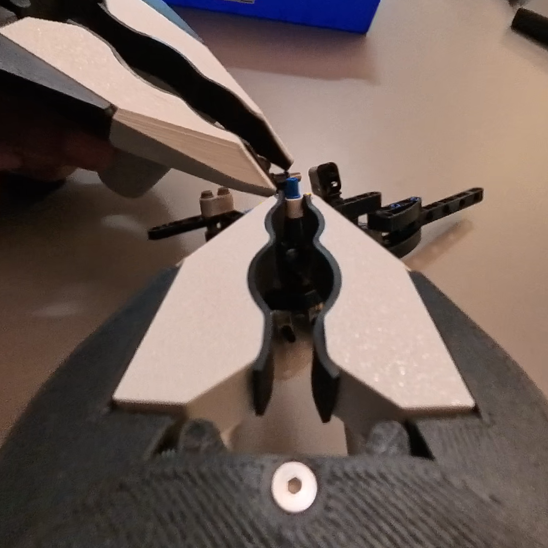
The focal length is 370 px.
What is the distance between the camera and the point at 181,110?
13.0cm or so.

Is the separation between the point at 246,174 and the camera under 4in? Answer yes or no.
no

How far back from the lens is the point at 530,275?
Approximately 22.2cm.

